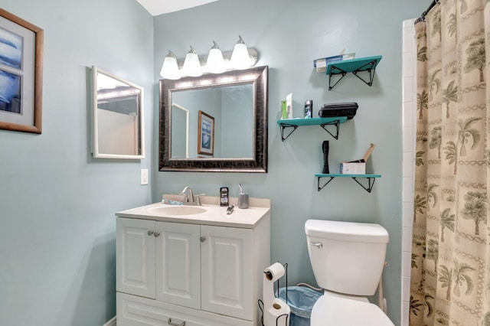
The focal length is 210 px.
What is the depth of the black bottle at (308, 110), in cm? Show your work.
Edges: (308, 99), (308, 118)
Actual size ≈ 12.3 cm
Size in the image = 118 - 99 = 19 px
Distance = focal length * actual size / size in the image = 210 * 12.3 / 19 = 135.9 cm
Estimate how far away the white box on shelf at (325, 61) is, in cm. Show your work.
Edges: (313, 65), (355, 56)
Actual size ≈ 27.8 cm
Size in the image = sqrt((355 - 313)^2 + (65 - 56)^2) = 43 px
Distance = focal length * actual size / size in the image = 210 * 27.8 / 43 = 135.8 cm
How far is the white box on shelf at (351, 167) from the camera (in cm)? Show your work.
Edges: (340, 168), (365, 168)
Actual size ≈ 16.2 cm
Size in the image = 365 - 340 = 25 px
Distance = focal length * actual size / size in the image = 210 * 16.2 / 25 = 136.1 cm
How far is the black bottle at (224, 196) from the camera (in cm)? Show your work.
Edges: (224, 186), (224, 206)
Actual size ≈ 15.0 cm
Size in the image = 206 - 186 = 20 px
Distance = focal length * actual size / size in the image = 210 * 15.0 / 20 = 157.5 cm
